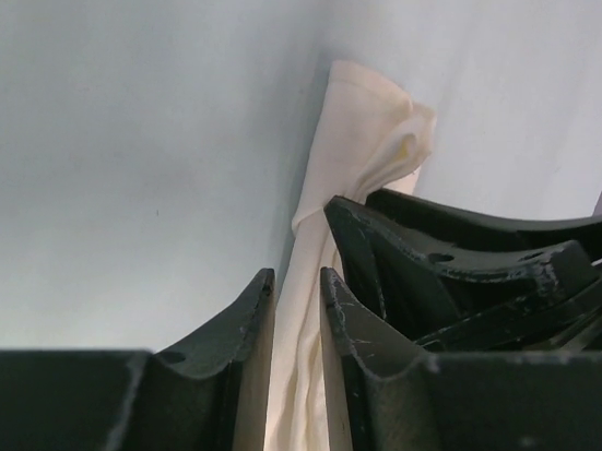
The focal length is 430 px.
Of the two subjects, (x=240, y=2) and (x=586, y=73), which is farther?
(x=586, y=73)

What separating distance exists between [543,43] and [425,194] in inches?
8.10

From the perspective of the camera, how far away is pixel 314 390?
26.5 cm

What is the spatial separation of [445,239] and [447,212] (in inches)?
0.53

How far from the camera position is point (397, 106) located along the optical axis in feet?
0.813

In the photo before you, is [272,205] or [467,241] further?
[272,205]

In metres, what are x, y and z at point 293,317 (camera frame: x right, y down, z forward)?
(-0.005, 0.055, 0.256)

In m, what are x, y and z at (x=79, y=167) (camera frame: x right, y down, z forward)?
(-0.083, -0.022, 0.160)

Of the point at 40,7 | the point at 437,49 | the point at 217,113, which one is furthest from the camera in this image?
the point at 437,49

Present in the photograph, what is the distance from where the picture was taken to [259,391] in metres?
0.113

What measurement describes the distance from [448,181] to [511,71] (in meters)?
0.118

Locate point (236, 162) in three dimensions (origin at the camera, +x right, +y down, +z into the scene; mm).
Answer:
(-31, -31, 206)

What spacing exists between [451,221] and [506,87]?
236 mm

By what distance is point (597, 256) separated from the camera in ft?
0.513

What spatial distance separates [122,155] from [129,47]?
4.1 centimetres

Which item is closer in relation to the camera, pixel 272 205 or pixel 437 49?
pixel 272 205

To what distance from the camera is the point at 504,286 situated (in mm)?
137

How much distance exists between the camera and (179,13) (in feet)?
0.548

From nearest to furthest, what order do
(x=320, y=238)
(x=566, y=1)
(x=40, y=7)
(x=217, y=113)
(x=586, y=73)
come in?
1. (x=40, y=7)
2. (x=217, y=113)
3. (x=320, y=238)
4. (x=566, y=1)
5. (x=586, y=73)

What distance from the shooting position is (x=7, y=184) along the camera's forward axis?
0.146 m

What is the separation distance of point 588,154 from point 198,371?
705mm

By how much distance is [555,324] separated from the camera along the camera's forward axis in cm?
12.4

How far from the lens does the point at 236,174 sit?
0.209m
